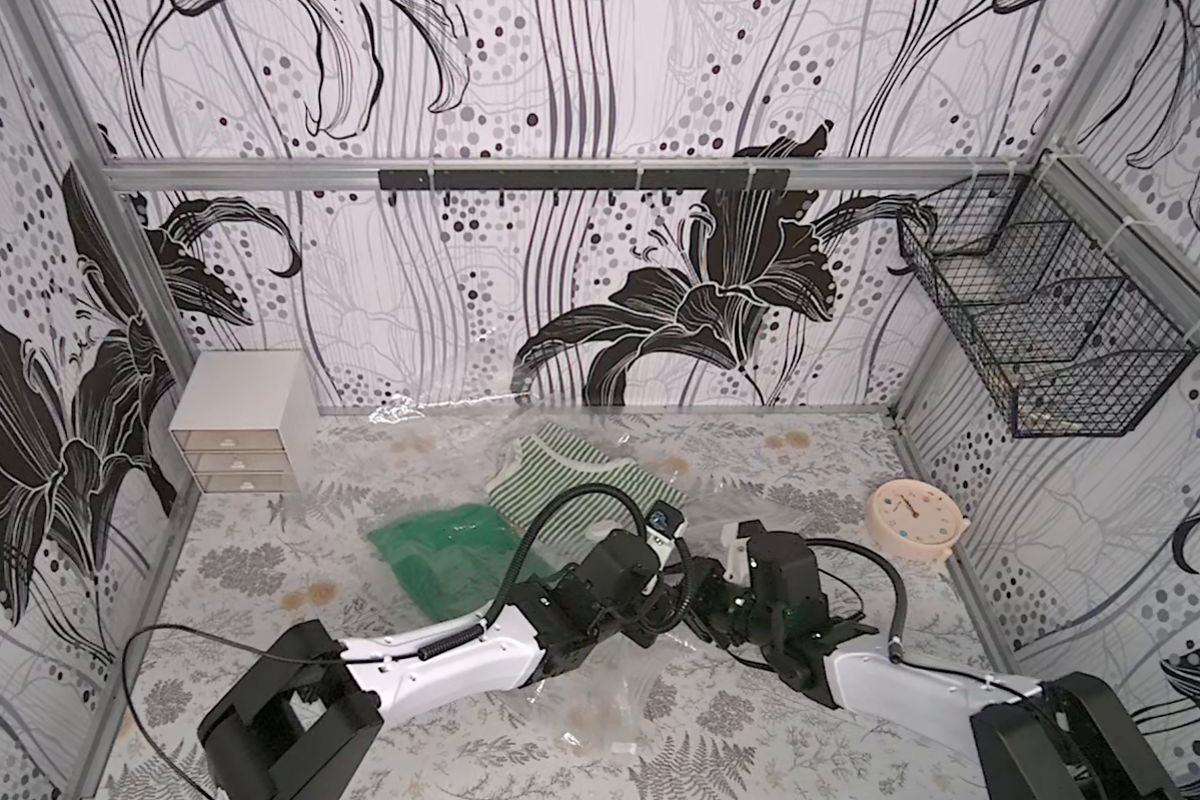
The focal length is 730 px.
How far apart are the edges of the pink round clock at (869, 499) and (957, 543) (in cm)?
12.9
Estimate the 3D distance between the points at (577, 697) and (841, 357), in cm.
71.3
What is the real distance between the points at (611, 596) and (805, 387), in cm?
75.7
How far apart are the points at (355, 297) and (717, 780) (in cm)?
82.3
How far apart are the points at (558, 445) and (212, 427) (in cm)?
51.8
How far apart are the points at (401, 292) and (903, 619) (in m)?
0.80
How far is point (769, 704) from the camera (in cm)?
90.8
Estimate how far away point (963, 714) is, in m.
0.51
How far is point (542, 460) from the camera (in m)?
1.15
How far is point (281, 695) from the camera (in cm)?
52.8
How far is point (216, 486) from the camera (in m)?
1.13
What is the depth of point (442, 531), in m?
1.03
